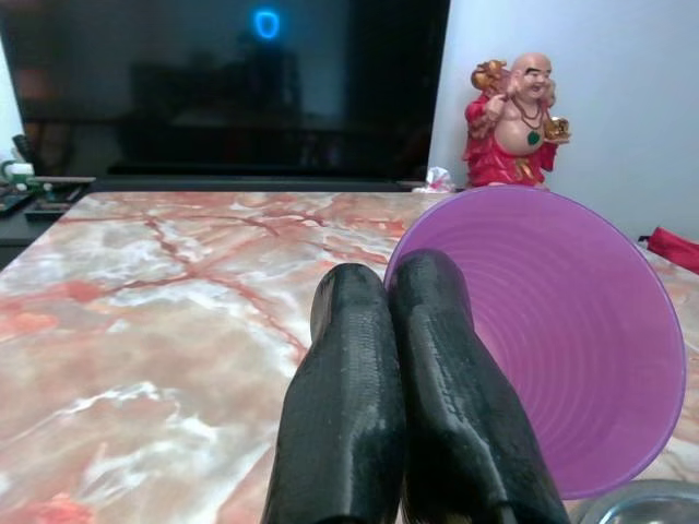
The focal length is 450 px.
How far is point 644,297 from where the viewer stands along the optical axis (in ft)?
0.382

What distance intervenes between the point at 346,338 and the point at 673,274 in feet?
2.421

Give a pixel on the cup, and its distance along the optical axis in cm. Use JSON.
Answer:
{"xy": [557, 326], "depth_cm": 13.8}

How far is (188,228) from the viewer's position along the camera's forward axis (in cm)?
63.5

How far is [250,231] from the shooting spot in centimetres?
63.7

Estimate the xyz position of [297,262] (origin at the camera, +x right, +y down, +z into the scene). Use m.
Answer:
(-0.071, 0.005, 0.548)

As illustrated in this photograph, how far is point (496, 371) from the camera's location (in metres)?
0.065

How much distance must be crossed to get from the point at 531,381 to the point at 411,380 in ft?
0.308

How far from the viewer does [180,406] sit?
313mm

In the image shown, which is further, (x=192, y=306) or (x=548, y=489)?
(x=192, y=306)

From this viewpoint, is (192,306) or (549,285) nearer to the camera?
(549,285)

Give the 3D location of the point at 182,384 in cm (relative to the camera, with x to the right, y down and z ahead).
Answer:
(-13.2, 9.8, 33.4)

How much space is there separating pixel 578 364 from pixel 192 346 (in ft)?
1.072

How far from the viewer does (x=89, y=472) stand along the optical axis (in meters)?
0.259

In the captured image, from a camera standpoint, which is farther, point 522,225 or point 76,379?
point 76,379

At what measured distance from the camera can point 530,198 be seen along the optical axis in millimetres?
122

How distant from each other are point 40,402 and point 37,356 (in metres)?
0.061

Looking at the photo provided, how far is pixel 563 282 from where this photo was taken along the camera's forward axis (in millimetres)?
135
